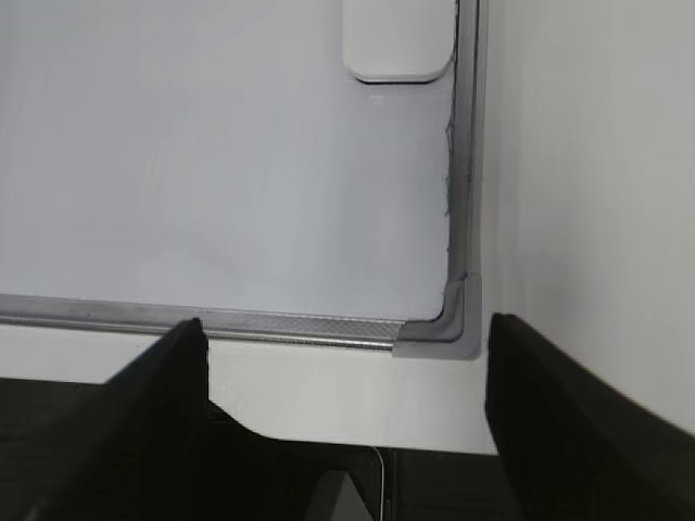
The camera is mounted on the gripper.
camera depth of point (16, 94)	0.348 m
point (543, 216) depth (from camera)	0.308 m
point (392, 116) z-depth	0.316 m
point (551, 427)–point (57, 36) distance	0.380 m
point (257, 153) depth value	0.324 m
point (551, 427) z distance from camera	0.089 m
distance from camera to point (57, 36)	0.349 m
